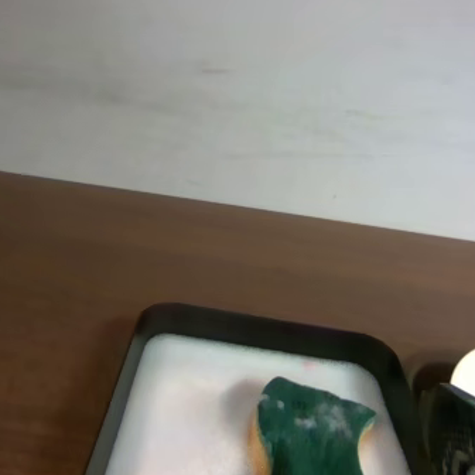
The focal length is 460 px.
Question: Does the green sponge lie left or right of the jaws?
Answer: Right

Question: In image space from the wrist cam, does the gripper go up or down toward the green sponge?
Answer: Down

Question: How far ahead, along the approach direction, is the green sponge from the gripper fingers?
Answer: 0.119 m

